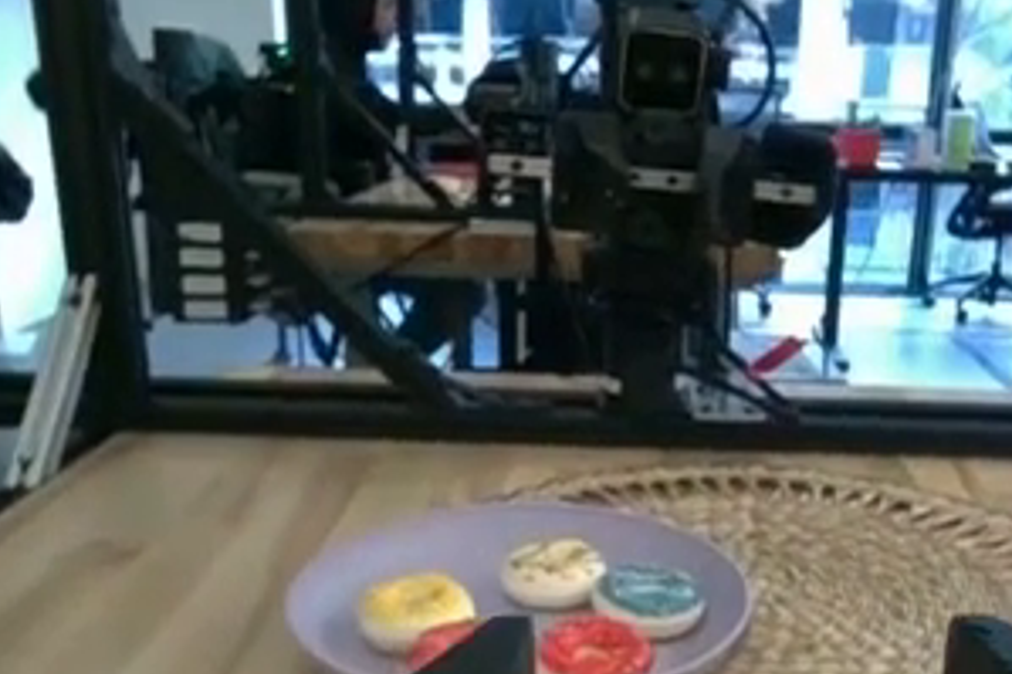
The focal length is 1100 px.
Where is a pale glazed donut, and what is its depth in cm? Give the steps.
Pixel: (411, 601)
Opposite edges: (363, 634), (455, 584)
Size in the image = √((455 − 363)² + (634 − 584)²) = 105 px
Physical size ≈ 4.5 cm
Depth = focal length × physical size / size in the image = 1100 × 4.5 / 105 = 47.1 cm
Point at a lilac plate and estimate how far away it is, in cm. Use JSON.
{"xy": [455, 543], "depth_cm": 55.1}
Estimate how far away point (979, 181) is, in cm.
414.7
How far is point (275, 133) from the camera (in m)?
2.306
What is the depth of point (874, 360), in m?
4.047
